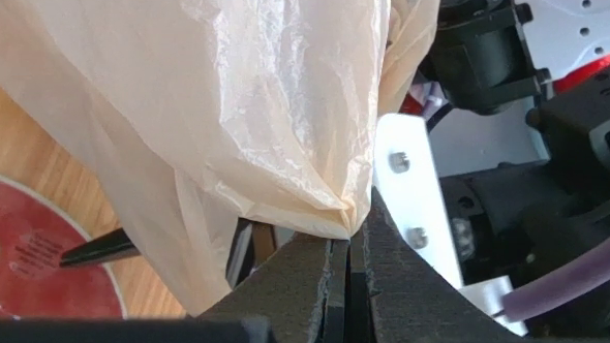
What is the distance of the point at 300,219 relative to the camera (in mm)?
114

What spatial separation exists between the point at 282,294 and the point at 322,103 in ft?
0.116

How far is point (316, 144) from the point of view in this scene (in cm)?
11.2

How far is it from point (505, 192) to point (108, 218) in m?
0.216

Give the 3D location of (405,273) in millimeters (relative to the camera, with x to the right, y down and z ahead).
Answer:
(15, 15, 98)

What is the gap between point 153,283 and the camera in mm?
400

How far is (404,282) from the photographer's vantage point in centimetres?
9.4

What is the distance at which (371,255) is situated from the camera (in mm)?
104

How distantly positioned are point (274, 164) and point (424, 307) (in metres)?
0.036

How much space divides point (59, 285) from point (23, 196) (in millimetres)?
49

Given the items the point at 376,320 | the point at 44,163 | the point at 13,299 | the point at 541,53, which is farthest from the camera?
the point at 541,53

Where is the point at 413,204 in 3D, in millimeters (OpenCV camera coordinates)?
(28, 8, 172)

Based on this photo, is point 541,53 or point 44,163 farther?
point 541,53

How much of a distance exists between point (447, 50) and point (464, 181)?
0.185 m

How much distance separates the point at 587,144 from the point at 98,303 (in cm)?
24.1

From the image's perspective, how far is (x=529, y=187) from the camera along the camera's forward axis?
26.6cm

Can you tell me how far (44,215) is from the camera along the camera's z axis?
32.0 cm

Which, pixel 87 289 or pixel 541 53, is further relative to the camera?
pixel 541 53

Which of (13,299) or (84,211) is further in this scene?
(84,211)

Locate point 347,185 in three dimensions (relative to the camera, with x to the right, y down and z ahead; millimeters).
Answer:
(7, 2, 113)

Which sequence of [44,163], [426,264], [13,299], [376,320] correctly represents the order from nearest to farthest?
[376,320], [426,264], [13,299], [44,163]

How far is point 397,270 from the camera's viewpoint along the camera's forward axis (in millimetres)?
99

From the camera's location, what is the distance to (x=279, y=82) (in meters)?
0.110
